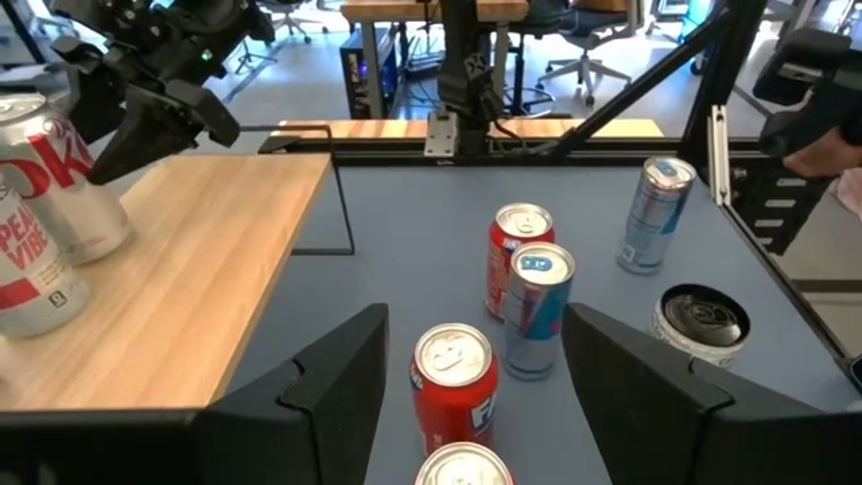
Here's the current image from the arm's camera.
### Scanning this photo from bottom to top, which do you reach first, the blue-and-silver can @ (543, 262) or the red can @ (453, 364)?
the red can

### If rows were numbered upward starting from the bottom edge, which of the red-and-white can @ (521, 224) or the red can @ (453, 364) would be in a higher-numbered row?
the red-and-white can

